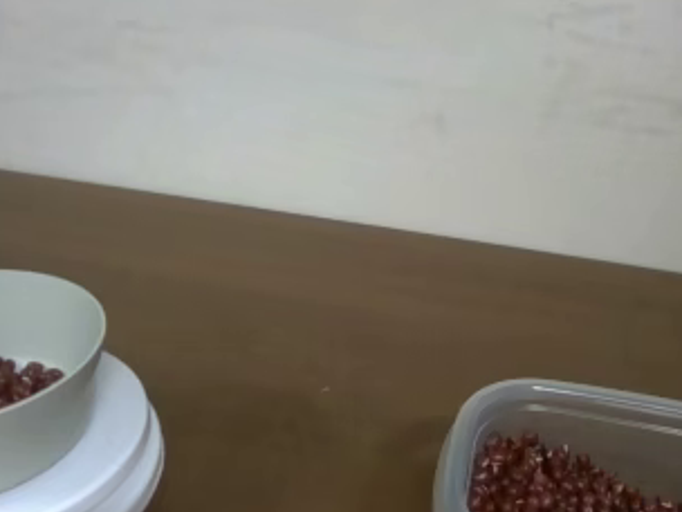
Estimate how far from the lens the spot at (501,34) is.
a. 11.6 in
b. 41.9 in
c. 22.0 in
c
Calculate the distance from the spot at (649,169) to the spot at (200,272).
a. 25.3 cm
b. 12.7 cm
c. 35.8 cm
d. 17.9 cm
c
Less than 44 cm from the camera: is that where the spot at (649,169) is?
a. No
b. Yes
a
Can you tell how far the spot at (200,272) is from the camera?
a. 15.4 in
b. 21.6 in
b
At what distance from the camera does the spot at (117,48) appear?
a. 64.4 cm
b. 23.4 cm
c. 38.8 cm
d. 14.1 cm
a
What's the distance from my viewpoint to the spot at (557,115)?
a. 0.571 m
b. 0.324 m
a
